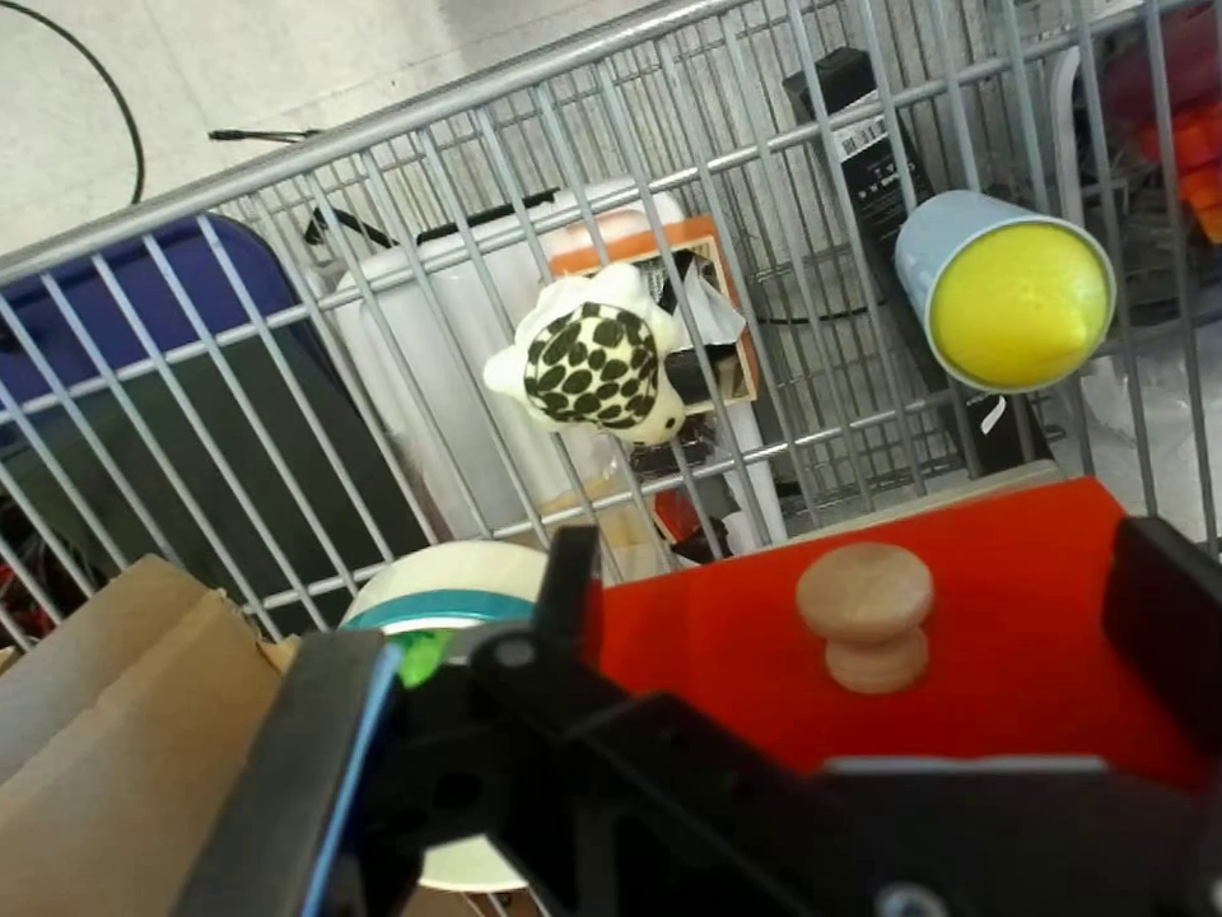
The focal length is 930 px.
teleop here, will the round wooden knob seen at (866, 611) fit between the pads at 1.4 in open? Return JSON. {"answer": true}
Okay, the round wooden knob seen at (866, 611) versus the yellow-topped cup seen at (1010, 292): which one's closer to the camera? Return JSON. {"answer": "round wooden knob"}
Depth reading at the spotted turtle toy seen at (596, 357), in inches? Return JSON. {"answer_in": 11.6}
